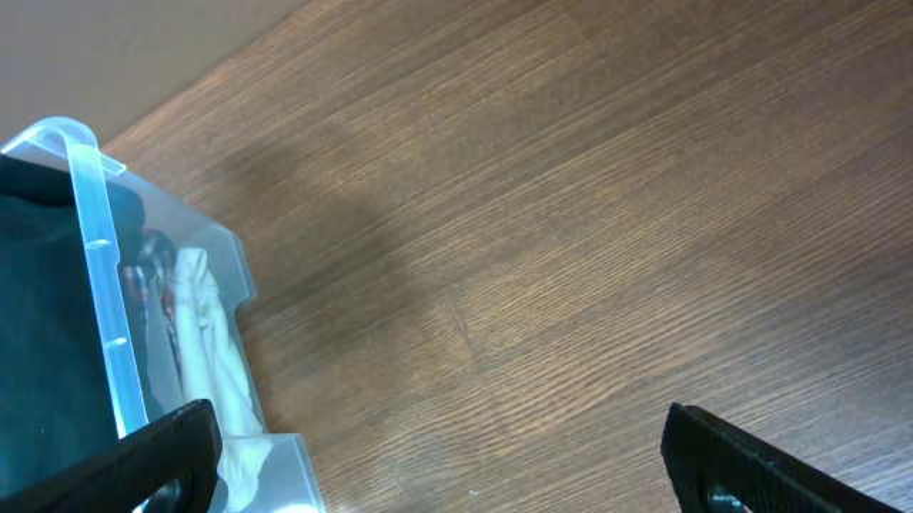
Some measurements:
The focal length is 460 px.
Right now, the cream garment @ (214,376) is 9.2 inches from the gripper tips.
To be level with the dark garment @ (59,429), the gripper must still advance 2.6 inches.
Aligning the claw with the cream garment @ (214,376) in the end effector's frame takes 5.6 inches left and 4.3 inches down.
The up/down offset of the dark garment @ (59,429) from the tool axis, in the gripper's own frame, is 2.8 inches down.
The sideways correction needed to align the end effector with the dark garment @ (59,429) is 6.3 inches left.
